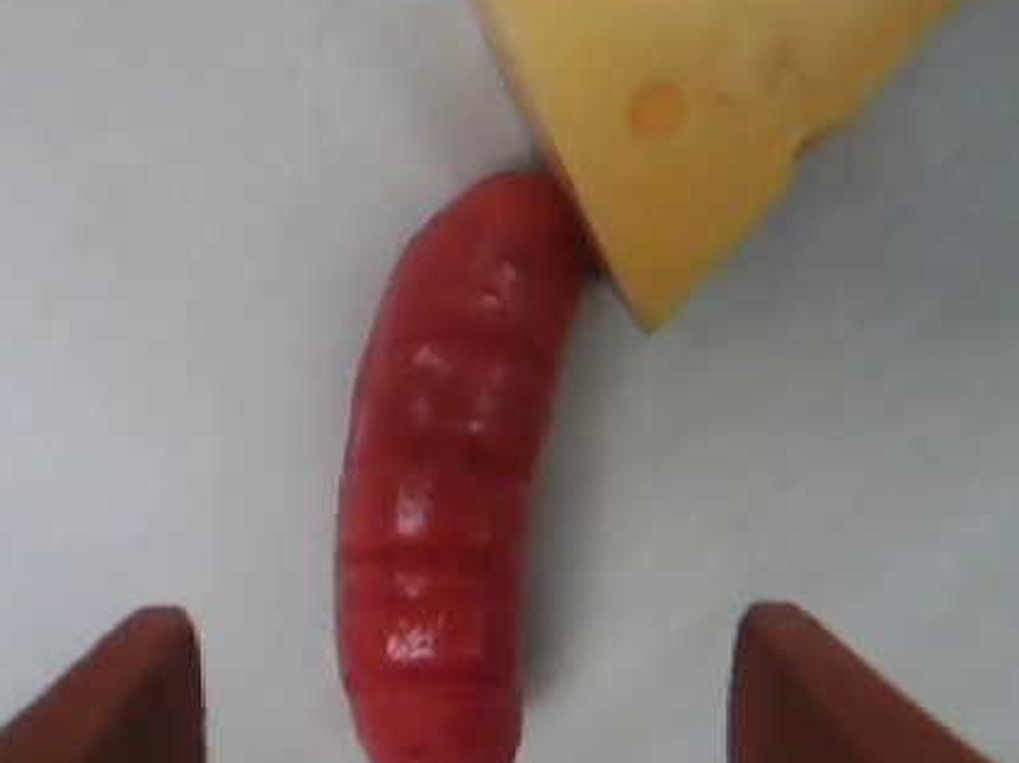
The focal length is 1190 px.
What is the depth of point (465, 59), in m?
0.17
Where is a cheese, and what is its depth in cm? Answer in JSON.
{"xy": [722, 73], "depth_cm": 14.7}
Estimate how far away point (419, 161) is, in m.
0.18
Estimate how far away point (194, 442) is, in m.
0.18
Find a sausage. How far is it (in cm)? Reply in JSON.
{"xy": [446, 509], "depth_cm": 16.1}
